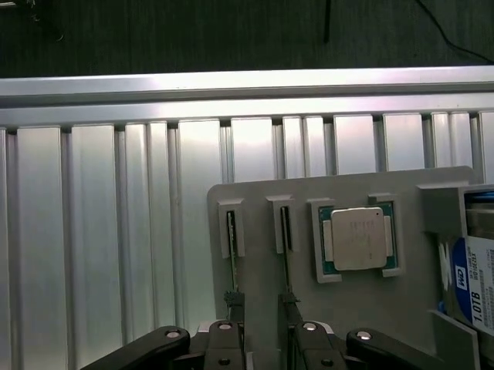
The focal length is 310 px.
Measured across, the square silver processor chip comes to 3.8 cm.
